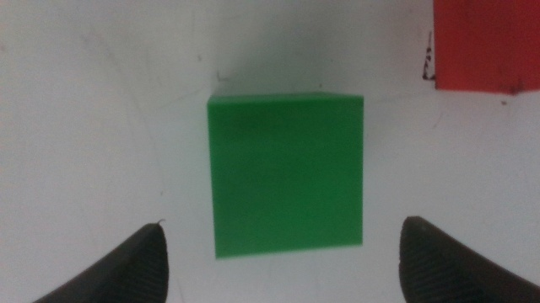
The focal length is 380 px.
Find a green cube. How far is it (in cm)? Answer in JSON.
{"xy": [287, 172], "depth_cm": 13.2}
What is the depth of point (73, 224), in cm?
16.6
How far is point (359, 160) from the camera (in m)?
0.141
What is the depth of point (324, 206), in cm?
13.8
